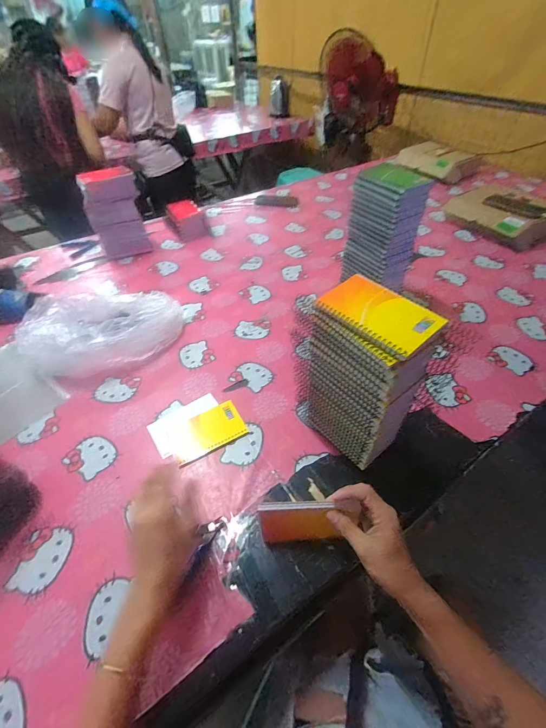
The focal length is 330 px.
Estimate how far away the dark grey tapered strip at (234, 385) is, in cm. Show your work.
Endpoints: (223, 390), (248, 382)
True size ≈ 5.2 cm
Size in pixels = sqrt((248 - 223)^2 + (390 - 382)^2) = 26 px
Depth = focal length * true size / size in pixels = 330 * 5.2 / 26 = 66.0 cm
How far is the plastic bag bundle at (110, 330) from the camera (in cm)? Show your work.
Endpoints: (14, 335), (183, 330)
True size ≈ 36.7 cm
Size in pixels = sqrt((183 - 14)^2 + (335 - 330)^2) = 169 px
Depth = focal length * true size / size in pixels = 330 * 36.7 / 169 = 71.7 cm
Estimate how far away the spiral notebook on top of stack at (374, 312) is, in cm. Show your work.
Endpoints: (329, 290), (427, 342)
True size ≈ 13.0 cm
Size in pixels = sqrt((427 - 329)^2 + (342 - 290)^2) = 111 px
Depth = focal length * true size / size in pixels = 330 * 13.0 / 111 = 38.6 cm
